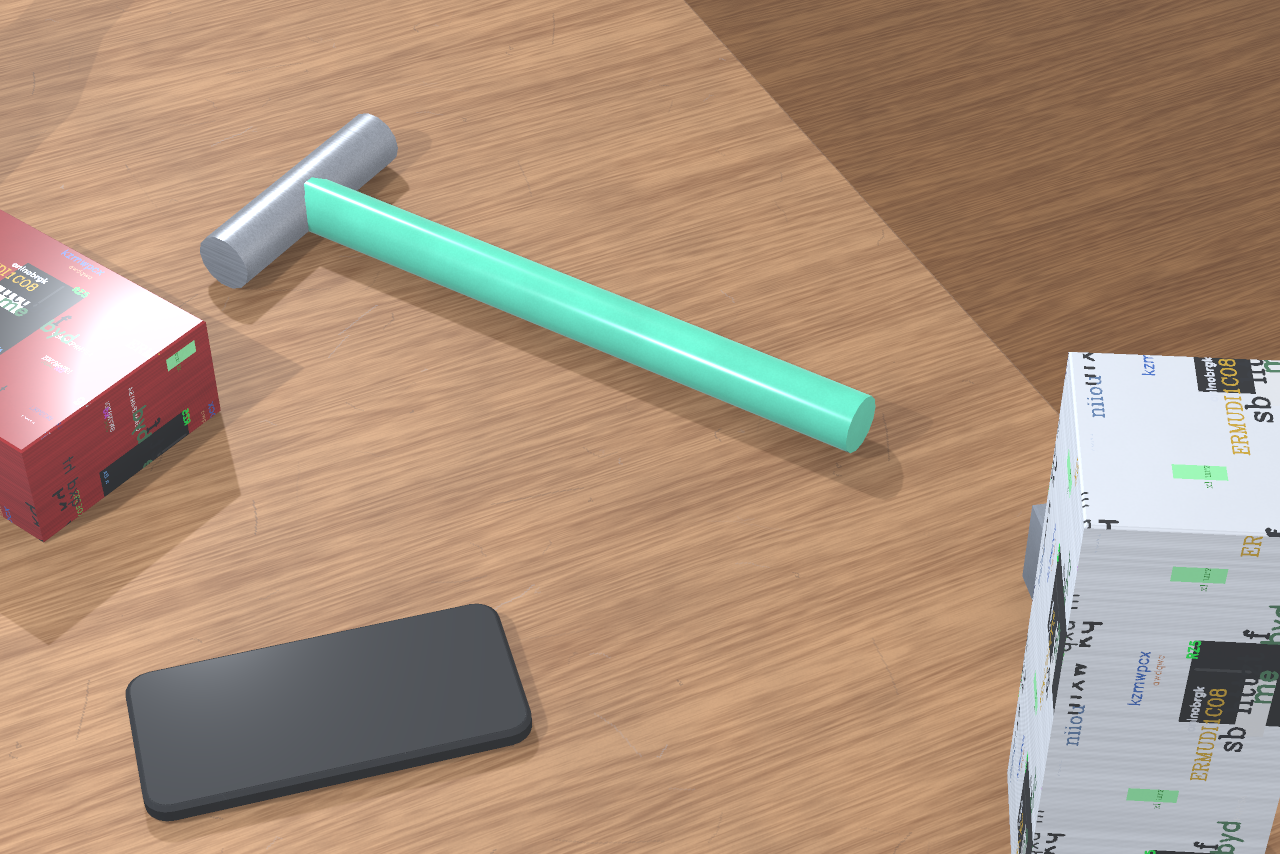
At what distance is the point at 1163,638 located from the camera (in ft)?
2.301

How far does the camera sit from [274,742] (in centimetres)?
86.6

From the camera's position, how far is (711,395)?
1.006 metres

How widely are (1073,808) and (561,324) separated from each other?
0.360 m

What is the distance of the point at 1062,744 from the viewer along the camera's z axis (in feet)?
2.414

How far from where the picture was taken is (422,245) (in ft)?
3.463

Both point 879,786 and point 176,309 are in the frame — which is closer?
point 879,786

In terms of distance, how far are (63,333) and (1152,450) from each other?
471 mm

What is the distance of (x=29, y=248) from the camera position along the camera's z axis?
1.012 metres

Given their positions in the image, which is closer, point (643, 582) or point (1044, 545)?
point (1044, 545)

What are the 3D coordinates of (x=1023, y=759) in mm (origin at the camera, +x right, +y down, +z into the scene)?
(128, 111, 809)

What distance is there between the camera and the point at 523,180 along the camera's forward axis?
1.128m

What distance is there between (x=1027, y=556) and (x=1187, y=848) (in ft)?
0.595

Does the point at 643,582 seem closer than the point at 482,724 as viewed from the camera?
No

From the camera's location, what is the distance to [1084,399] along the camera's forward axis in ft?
2.338

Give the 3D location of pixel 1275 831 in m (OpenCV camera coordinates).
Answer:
(0.222, 0.141, 0.843)

